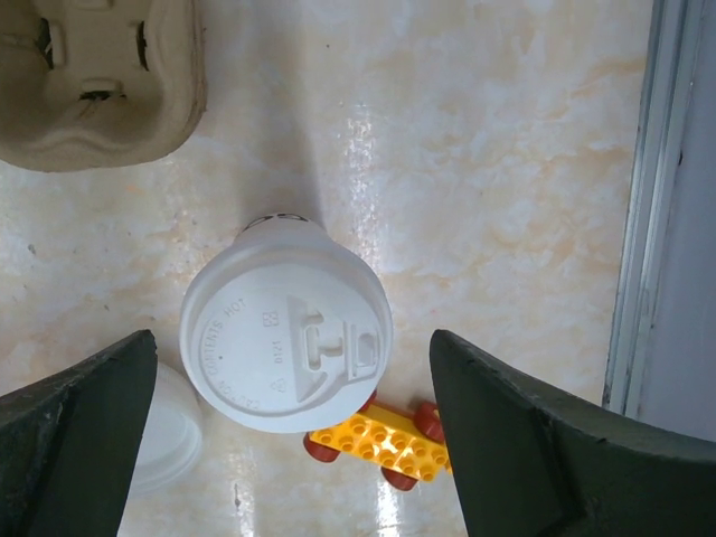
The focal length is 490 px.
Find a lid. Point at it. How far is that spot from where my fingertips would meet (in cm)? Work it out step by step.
Where the fingertips would meet: at (292, 338), depth: about 14.9 cm
Lid: at (286, 313), depth: about 18.9 cm
Forward = object depth - fingertip depth = 18.9 - 14.9 = 4.0 cm
Right of the fingertips: about -0.3 cm
Down from the fingertips: about -0.4 cm
Total distance = sqrt(forward^2 + right^2 + down^2) = sqrt(4.0^2 + (-0.3)^2 + (-0.4)^2) = 4.0 cm
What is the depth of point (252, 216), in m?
0.296
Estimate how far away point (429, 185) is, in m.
0.296
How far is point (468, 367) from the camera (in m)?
0.116
